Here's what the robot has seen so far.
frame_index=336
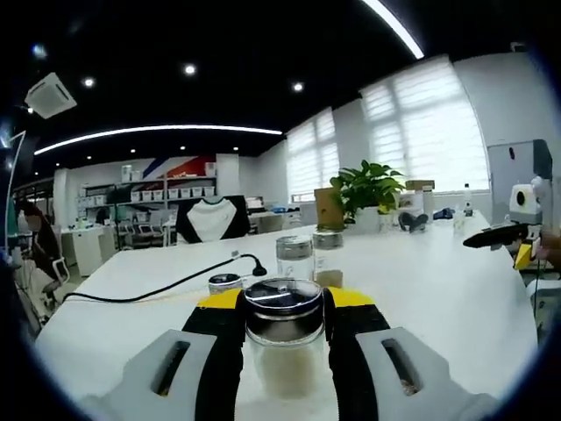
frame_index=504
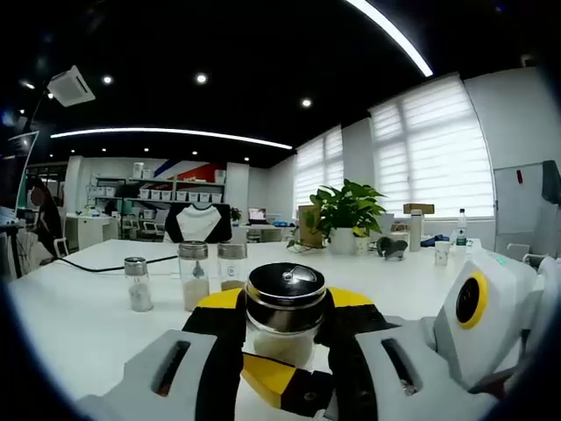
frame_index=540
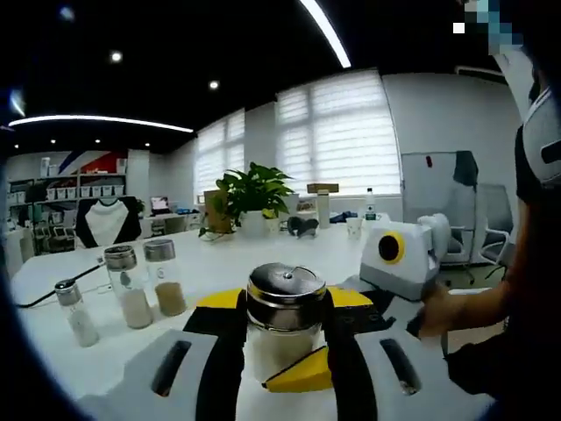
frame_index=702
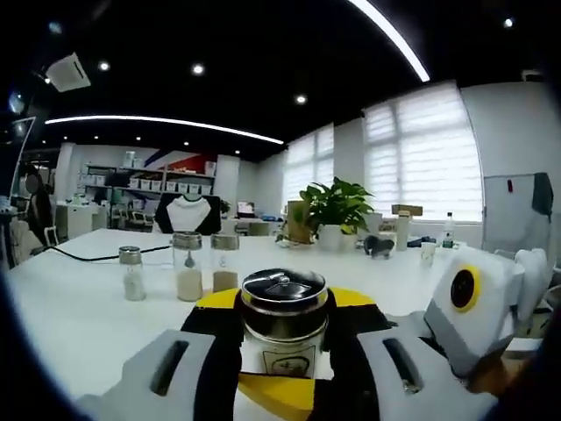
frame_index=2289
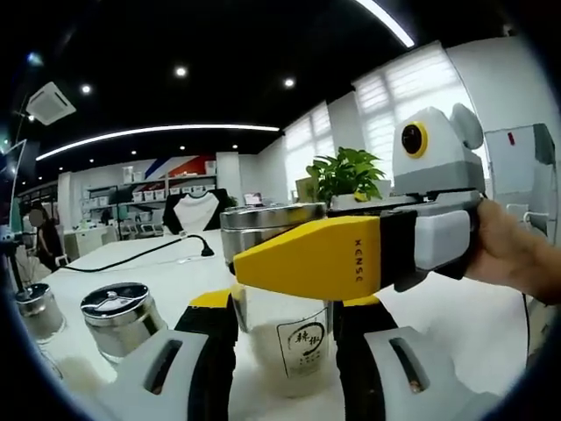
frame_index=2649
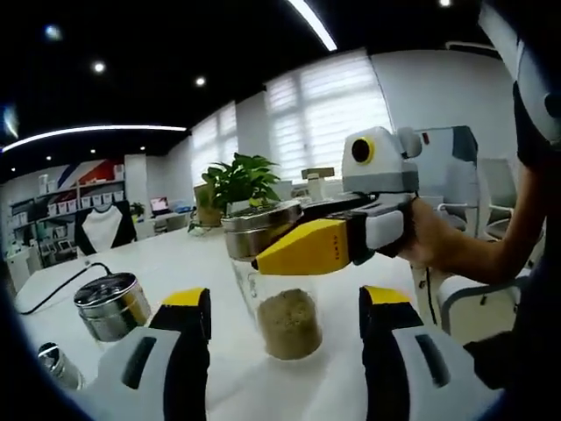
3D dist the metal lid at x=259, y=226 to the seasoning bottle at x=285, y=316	0.062m
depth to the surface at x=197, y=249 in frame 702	0.281m
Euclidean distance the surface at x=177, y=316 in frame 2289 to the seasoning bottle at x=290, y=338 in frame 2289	0.179m
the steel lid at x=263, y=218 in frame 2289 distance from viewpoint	0.065m
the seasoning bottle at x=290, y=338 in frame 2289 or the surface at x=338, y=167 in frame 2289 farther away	the surface at x=338, y=167 in frame 2289
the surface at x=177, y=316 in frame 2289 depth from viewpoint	0.169m
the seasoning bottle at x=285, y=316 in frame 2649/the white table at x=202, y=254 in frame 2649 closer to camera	the seasoning bottle
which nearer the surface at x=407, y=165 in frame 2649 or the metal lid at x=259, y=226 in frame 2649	the metal lid at x=259, y=226 in frame 2649
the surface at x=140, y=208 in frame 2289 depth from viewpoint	3.778m
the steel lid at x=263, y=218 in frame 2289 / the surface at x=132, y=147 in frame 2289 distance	5.722m
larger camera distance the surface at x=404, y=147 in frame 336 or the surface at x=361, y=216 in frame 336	the surface at x=404, y=147 in frame 336
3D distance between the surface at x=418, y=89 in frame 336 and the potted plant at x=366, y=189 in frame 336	2.170m
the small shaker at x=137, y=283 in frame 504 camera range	0.206m
